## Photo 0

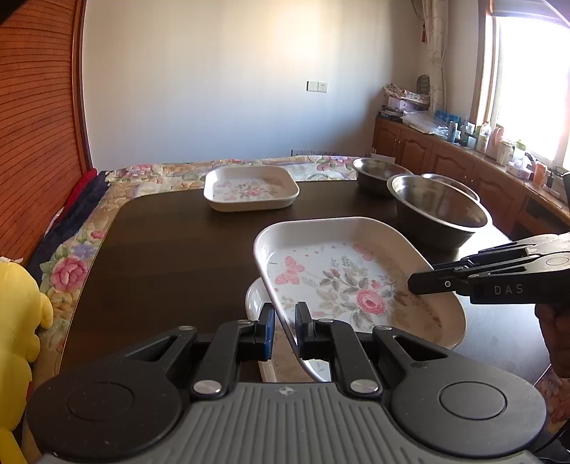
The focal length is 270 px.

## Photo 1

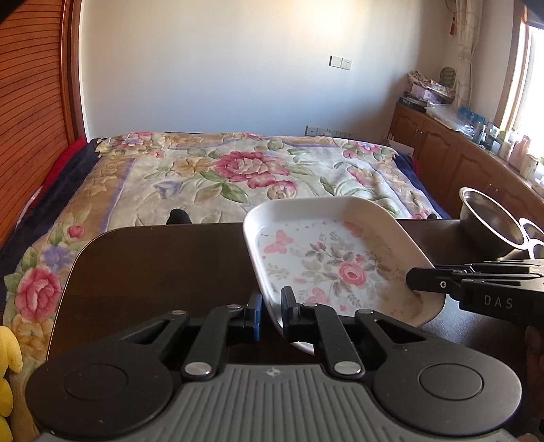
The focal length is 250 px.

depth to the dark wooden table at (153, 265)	18 centimeters
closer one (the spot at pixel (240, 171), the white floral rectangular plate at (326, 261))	the white floral rectangular plate at (326, 261)
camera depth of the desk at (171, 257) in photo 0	28 centimeters
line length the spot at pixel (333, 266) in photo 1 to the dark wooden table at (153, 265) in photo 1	14 centimeters
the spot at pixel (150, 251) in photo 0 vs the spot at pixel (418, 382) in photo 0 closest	the spot at pixel (418, 382) in photo 0
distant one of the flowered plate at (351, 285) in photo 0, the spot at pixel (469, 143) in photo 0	the spot at pixel (469, 143) in photo 0
